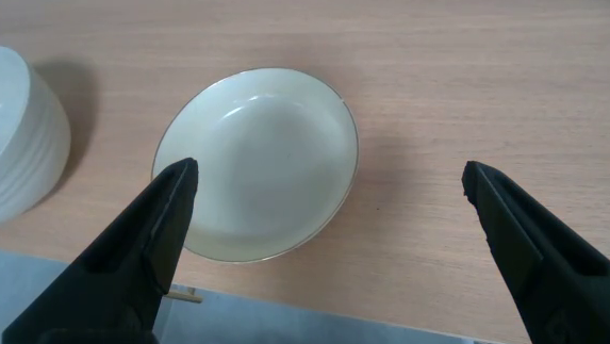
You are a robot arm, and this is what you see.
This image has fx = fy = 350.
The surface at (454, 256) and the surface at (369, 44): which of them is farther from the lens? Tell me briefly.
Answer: The surface at (369, 44), by depth.
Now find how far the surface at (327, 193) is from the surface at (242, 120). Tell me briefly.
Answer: Just about 9.5 cm.
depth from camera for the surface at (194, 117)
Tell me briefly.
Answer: 26.5 cm from the camera.
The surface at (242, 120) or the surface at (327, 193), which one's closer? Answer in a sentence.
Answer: The surface at (327, 193) is closer to the camera.
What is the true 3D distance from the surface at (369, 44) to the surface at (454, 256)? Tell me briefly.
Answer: 18.1 cm or so.
